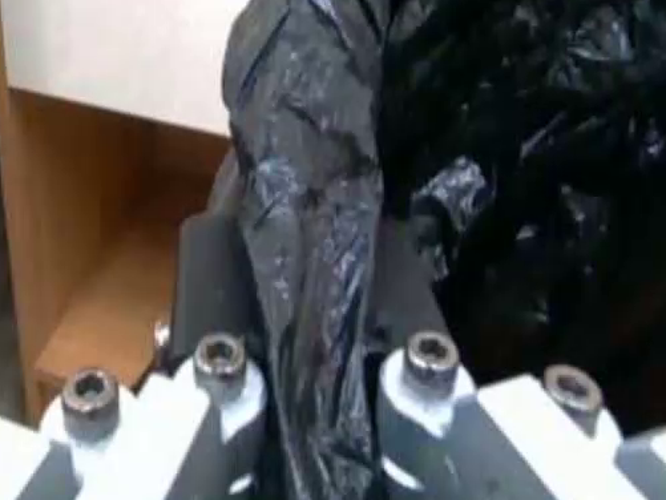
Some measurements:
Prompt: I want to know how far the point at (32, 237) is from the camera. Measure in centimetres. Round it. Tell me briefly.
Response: The point at (32, 237) is at a depth of 50 centimetres.

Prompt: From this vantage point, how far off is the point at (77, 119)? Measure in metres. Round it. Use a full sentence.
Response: From the lens, the point at (77, 119) is about 0.54 metres away.

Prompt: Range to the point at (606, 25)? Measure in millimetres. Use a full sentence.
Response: From the lens, the point at (606, 25) is about 183 millimetres away.

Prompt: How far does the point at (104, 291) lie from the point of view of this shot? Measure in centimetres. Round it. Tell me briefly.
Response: The depth of the point at (104, 291) is 62 centimetres.

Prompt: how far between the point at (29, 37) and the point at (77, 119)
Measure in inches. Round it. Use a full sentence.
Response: The direct distance between the point at (29, 37) and the point at (77, 119) works out to 5 inches.

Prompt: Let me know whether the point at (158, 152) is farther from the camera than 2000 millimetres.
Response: No

